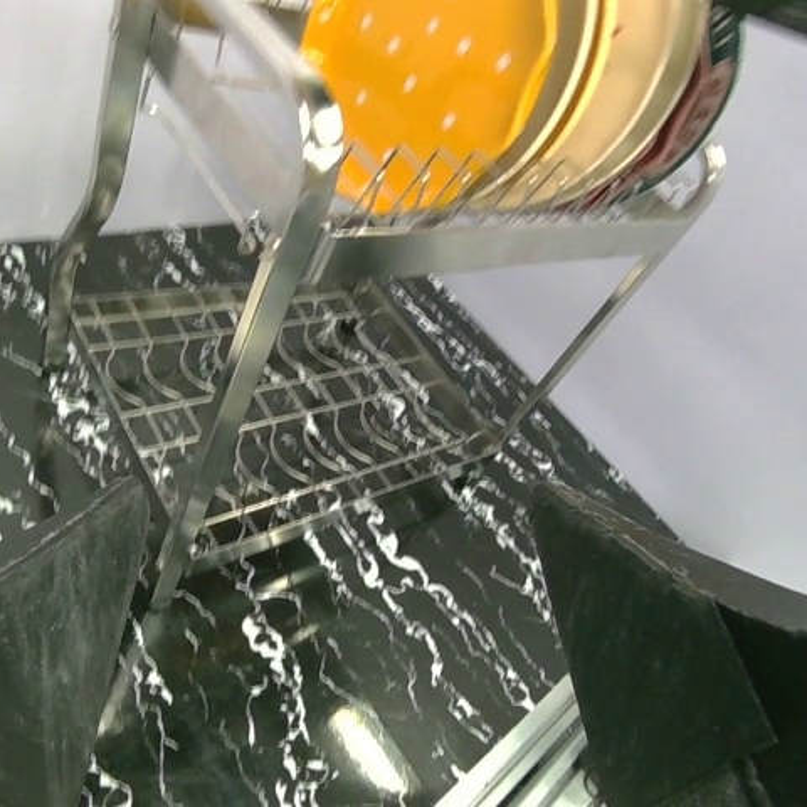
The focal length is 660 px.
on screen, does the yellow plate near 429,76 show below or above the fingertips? In the image, the yellow plate near 429,76 is above the fingertips.
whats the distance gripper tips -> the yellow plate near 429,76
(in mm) That's about 330 millimetres.
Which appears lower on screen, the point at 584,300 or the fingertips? The fingertips are lower in the picture.
